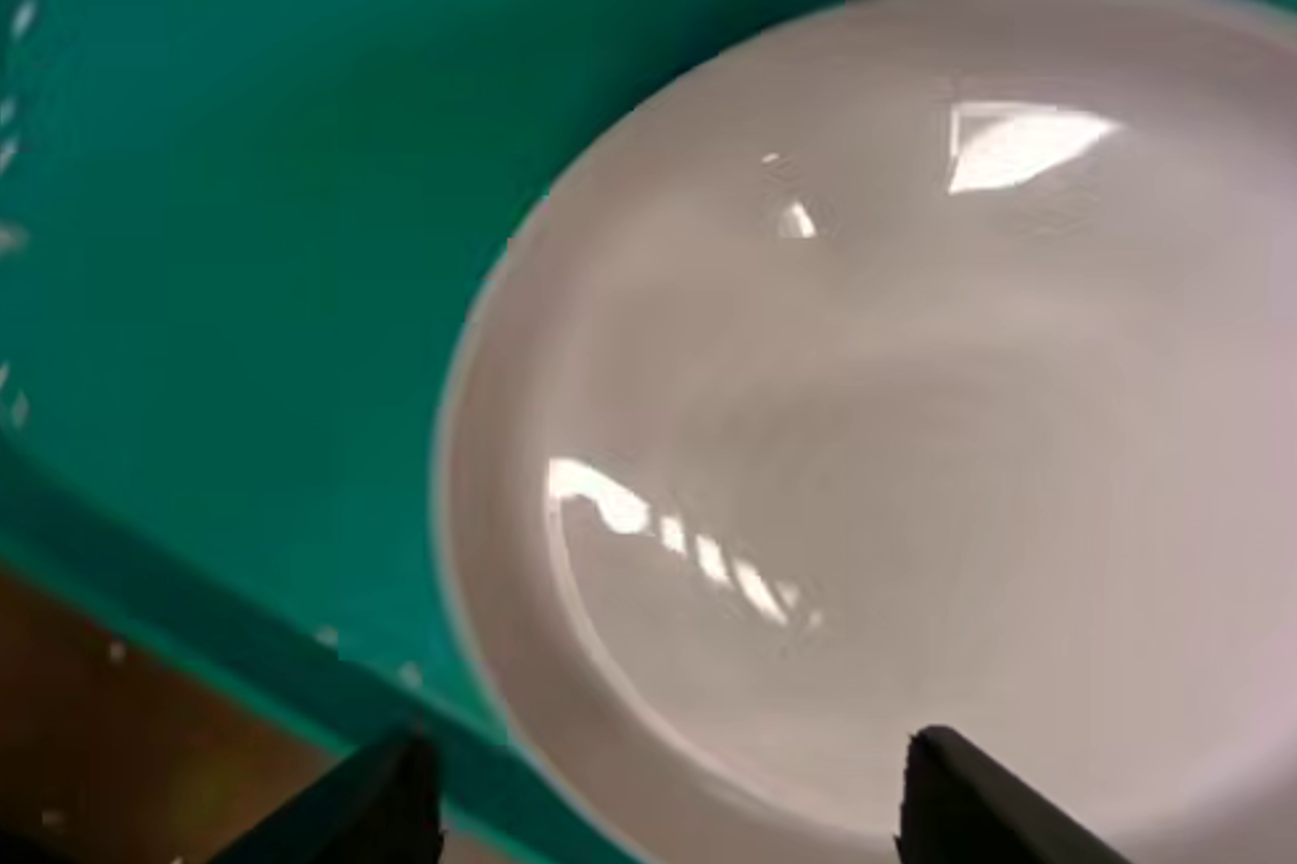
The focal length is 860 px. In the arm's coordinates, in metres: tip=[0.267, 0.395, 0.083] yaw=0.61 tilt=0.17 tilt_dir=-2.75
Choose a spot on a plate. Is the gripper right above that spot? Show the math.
Plate: at (968, 437)
Where the gripper would land: (739, 477)
Error right in the image ≈ 0.042 m
Error up in the image ≈ 0.011 m
Image right, in the arm's axes = (cos(yaw), sin(yaw)) = (cos(0.61), sin(0.61)) = (0.820, 0.573)
Image up, in the arm's axes = (-sin(yaw), cos(yaw)) = (-0.573, 0.820)
Move = error right × image right + error up × image up = 0.042 × (0.820, 0.573) + 0.011 × (-0.573, 0.820) = (0.028, 0.033) m
New position = tip + move = (0.267, 0.395) + (0.028, 0.033) = (0.295, 0.428) m
Distance to move = √(0.028² + 0.033²) = 0.043 m
Lined up (within 0.02 m)? 0.043 ≥ 0.02, so no
